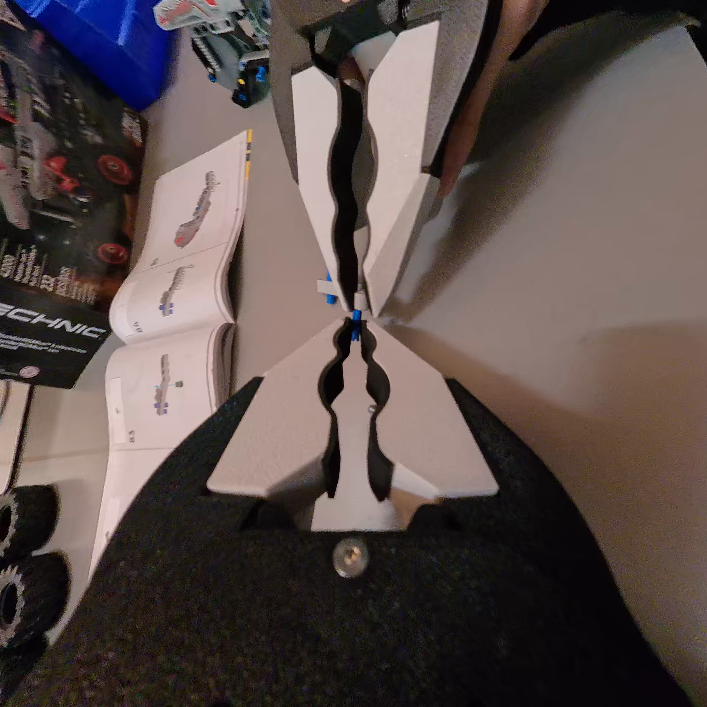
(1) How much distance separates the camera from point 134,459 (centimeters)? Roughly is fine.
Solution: 23
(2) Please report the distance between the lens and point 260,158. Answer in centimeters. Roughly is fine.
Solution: 26
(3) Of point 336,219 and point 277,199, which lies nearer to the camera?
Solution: point 336,219
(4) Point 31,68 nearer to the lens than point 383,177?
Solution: no
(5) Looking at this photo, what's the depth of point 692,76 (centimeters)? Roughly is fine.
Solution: 14
